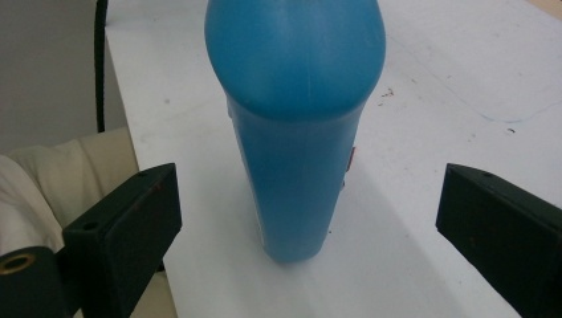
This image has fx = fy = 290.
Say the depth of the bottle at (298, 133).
8.0 centimeters.
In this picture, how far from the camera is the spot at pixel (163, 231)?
Somewhere near 8.2 centimeters.
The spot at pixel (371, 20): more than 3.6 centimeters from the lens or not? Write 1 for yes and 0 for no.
1
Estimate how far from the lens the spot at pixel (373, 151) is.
Looks like 24.9 centimeters.
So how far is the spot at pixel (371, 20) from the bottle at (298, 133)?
Roughly 3.5 centimeters.
